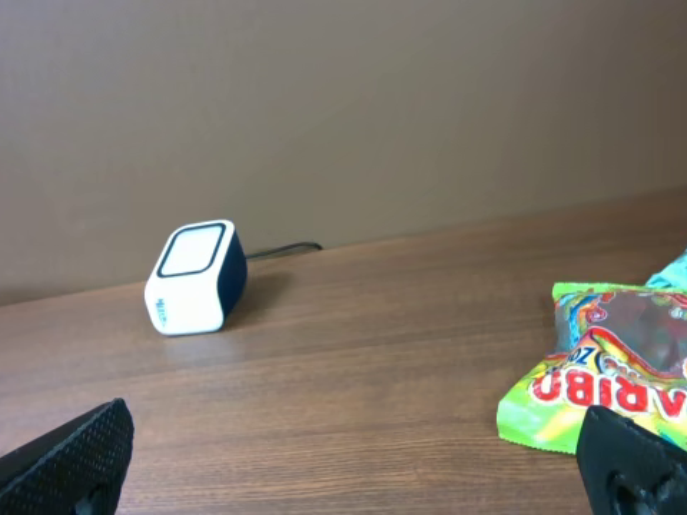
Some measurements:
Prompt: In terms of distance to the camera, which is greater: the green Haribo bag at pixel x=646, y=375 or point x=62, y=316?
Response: Point x=62, y=316.

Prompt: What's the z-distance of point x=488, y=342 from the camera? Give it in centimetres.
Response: 39.5 cm.

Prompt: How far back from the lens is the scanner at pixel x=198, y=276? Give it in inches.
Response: 20.0 in.

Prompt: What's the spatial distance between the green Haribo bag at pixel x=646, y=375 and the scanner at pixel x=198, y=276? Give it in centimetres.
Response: 41.6 cm.

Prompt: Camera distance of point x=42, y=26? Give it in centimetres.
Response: 55.2 cm.

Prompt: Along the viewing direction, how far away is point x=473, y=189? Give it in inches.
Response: 23.7 in.

